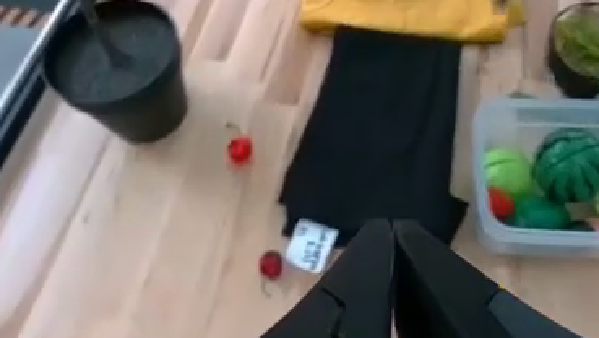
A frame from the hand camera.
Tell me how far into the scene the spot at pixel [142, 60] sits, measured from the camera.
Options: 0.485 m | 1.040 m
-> 0.485 m
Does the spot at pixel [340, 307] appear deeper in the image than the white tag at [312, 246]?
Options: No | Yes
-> No
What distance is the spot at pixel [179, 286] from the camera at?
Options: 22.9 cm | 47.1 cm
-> 47.1 cm
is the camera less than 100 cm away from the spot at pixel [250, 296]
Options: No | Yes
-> Yes
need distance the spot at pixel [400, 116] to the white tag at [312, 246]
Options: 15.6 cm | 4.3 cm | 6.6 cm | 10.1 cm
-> 15.6 cm
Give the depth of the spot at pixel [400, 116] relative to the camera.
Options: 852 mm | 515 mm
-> 515 mm
